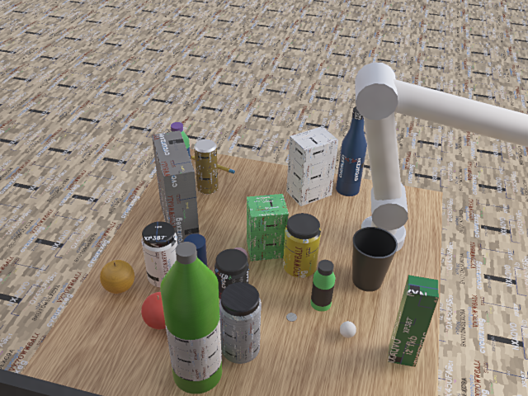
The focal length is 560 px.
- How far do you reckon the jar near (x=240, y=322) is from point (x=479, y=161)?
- Roughly 7.1 feet.
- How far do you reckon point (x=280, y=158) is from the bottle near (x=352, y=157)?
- Roughly 4.7 feet.
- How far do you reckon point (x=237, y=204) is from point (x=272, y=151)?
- Roughly 4.7 feet.
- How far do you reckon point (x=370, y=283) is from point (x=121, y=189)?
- Roughly 5.4 feet.
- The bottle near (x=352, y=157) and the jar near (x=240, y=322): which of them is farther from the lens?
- The bottle is the farther one.
